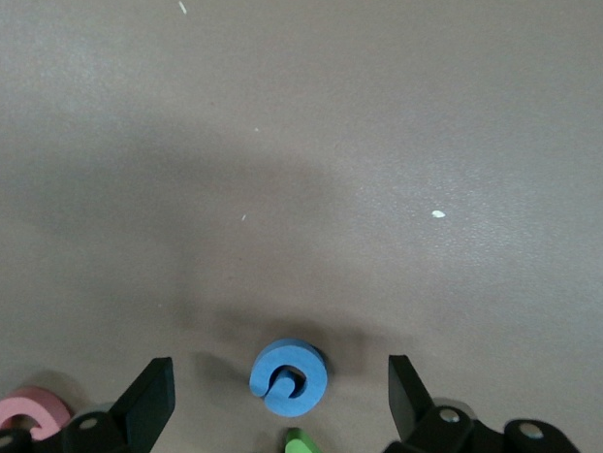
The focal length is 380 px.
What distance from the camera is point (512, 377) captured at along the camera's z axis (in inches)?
6.54

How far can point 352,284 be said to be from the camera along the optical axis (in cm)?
16.1

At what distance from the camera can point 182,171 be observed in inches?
6.10

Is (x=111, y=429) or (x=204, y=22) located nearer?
(x=111, y=429)

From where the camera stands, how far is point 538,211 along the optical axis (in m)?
0.159

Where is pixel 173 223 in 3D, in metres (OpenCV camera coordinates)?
(-0.054, -0.001, 0.157)

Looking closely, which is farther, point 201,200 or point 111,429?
point 201,200

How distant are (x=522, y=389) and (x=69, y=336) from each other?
0.201 meters

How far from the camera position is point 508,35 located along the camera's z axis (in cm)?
15.2

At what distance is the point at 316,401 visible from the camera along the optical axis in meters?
0.157

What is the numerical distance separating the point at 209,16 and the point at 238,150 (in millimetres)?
54

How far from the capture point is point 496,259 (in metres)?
0.161

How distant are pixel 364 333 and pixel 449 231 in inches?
2.25

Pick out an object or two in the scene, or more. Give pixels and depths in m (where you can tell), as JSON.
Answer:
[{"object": "blue round letter", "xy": [288, 378], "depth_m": 0.156}, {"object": "green letter", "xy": [300, 445]}, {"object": "pink letter", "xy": [35, 409], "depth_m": 0.156}]

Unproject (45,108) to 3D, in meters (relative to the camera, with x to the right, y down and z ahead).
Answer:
(-0.104, -0.048, 0.152)

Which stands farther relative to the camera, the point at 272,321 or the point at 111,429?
the point at 272,321

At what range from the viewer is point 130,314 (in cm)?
16.0

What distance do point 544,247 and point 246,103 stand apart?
0.464 ft
